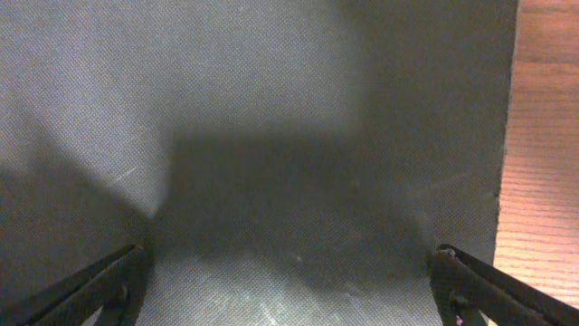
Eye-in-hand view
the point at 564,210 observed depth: 179 millimeters
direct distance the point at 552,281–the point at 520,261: 22 millimeters
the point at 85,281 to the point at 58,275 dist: 52 millimeters
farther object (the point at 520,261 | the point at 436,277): the point at 520,261
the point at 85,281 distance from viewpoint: 71 millimeters
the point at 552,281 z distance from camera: 180 millimeters
